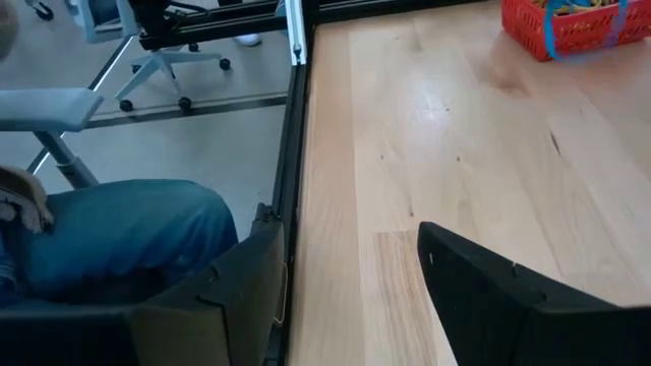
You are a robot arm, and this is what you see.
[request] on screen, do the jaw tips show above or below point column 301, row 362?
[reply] above
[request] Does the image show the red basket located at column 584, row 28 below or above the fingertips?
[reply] above
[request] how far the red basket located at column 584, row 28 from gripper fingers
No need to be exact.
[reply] 0.39 metres
